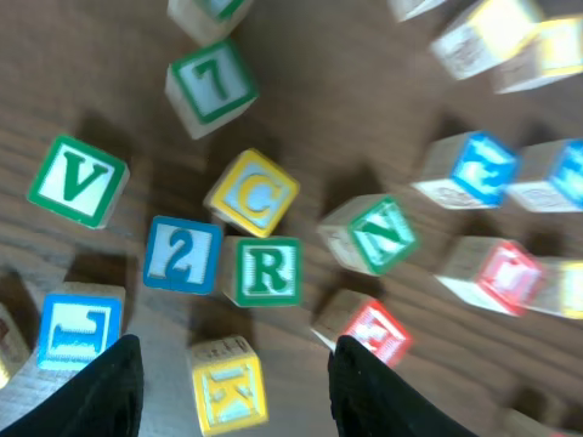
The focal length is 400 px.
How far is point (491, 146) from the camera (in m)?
0.201
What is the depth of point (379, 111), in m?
0.221
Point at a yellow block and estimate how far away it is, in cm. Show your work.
Pixel: (253, 193)
Opposite edges: (234, 222), (273, 163)
Span in the image = sqrt((273 - 234)^2 + (222 - 163)^2) = 71 px
Actual span ≈ 3.1 cm
Distance = focal length * actual span / span in the image = 400 * 3.1 / 71 = 17.5 cm
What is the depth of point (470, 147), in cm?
19.8
